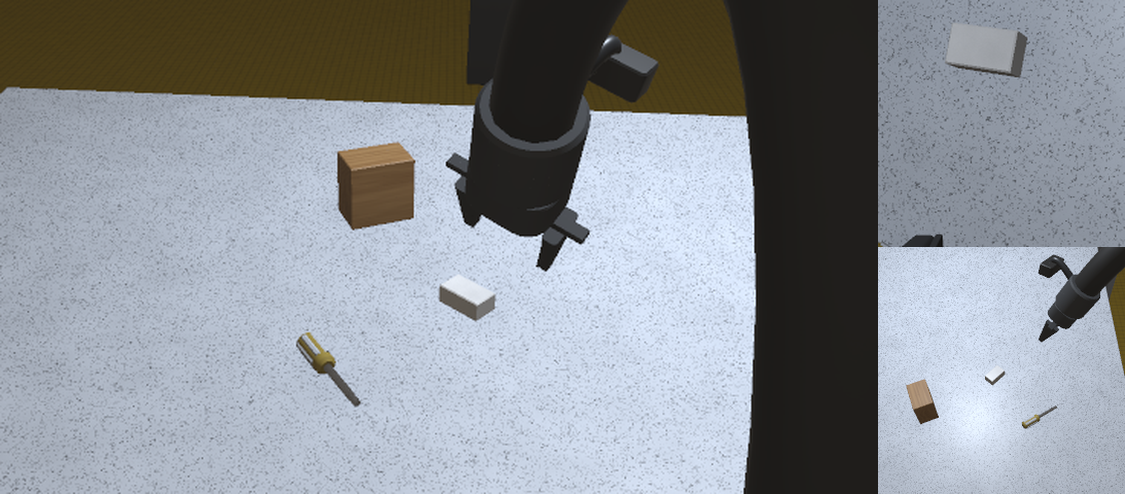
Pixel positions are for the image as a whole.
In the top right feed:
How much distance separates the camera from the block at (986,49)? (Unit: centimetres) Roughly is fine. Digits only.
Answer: 29
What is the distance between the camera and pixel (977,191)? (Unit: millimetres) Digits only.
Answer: 312
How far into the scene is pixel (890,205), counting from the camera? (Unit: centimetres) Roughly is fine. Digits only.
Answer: 34
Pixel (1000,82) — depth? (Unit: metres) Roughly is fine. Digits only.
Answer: 0.31
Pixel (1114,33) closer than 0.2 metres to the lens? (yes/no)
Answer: No.
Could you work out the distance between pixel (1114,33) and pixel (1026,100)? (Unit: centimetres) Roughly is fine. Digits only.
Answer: 7
